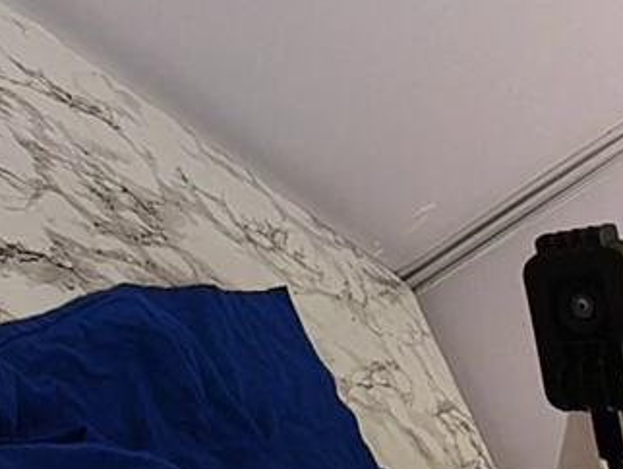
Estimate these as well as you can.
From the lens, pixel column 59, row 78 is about 433mm away.
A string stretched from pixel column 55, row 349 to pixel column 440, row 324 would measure 686mm.
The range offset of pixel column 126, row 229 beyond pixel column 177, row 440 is 86mm.
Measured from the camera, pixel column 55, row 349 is 273mm away.
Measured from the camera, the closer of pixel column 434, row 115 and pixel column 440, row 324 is pixel column 434, row 115.
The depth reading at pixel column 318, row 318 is 559mm.
